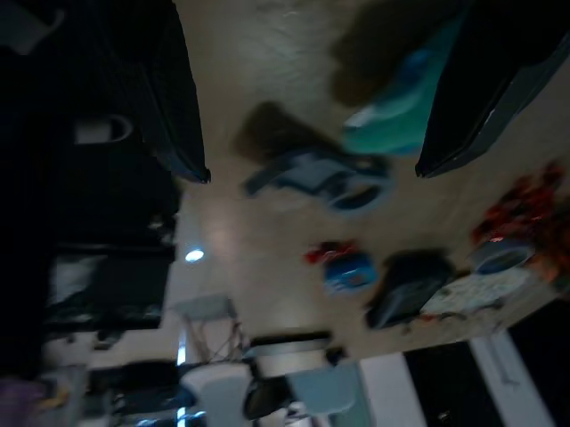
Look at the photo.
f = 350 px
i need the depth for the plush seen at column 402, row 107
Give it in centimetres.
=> about 19.2 cm
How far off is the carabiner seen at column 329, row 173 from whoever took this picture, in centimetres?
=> about 27.7 cm
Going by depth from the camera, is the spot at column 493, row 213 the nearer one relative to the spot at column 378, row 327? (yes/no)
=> yes
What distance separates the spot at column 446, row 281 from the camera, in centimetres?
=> about 47.7 cm
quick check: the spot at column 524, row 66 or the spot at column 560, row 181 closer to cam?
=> the spot at column 524, row 66
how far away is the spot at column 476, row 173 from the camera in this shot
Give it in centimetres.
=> about 33.3 cm
